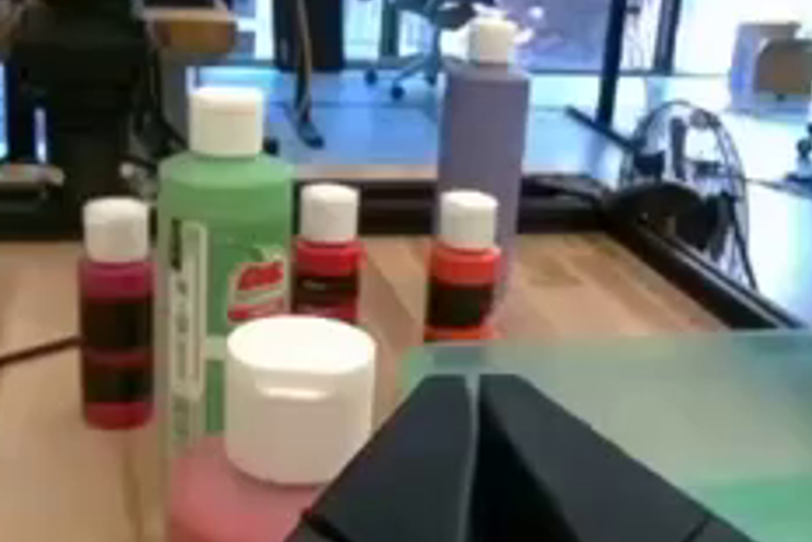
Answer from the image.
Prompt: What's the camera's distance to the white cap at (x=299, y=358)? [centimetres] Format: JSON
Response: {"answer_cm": 20.1}

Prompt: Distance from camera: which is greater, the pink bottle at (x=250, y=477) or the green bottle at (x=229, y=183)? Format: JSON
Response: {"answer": "green bottle"}

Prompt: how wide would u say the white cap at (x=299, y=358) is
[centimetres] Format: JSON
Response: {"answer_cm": 2.5}

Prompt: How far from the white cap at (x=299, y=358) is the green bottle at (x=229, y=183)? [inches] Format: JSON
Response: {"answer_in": 8.5}

